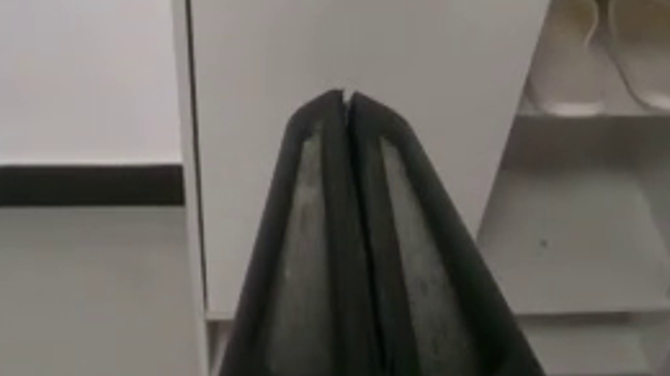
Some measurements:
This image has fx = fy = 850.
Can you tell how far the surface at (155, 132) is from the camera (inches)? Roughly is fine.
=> 36 inches
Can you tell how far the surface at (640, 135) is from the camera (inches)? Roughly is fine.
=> 35 inches
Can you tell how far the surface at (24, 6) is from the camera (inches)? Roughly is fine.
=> 31 inches
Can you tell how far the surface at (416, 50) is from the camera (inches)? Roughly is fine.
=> 21 inches
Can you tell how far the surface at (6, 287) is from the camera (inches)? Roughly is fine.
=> 35 inches
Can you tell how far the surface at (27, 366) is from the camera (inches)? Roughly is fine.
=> 33 inches
